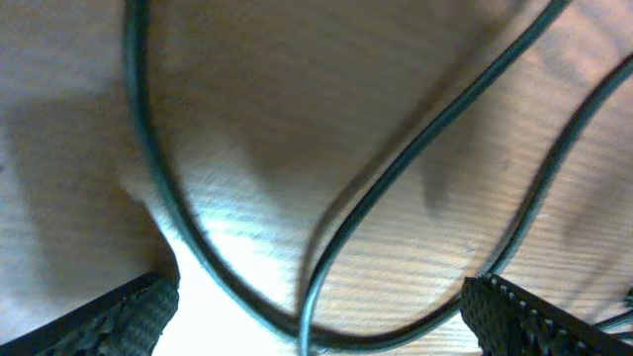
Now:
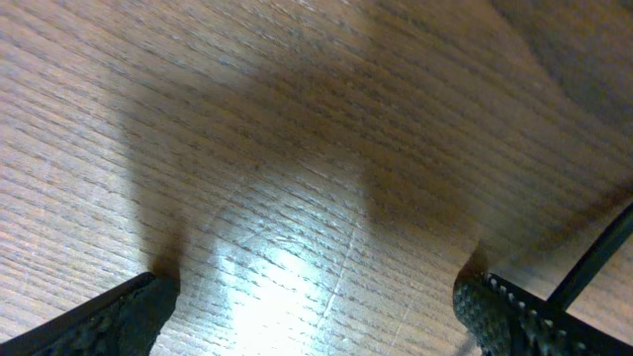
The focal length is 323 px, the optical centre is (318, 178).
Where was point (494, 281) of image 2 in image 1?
on the gripper
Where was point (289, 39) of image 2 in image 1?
out of view
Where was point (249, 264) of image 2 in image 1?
out of view
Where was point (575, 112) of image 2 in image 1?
out of view
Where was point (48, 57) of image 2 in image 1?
out of view
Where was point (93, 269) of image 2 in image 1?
out of view
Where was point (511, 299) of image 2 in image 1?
on the gripper
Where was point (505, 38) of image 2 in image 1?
out of view
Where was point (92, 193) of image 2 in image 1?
out of view
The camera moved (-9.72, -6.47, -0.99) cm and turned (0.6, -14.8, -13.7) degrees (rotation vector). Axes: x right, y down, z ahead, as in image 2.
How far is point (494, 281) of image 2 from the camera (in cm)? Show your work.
Match in image 1: it moves with the camera, so can't triangulate
Depth ~ 8.8 cm
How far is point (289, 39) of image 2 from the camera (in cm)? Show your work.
Match in image 1: out of view, so can't triangulate
Depth ~ 7.2 cm
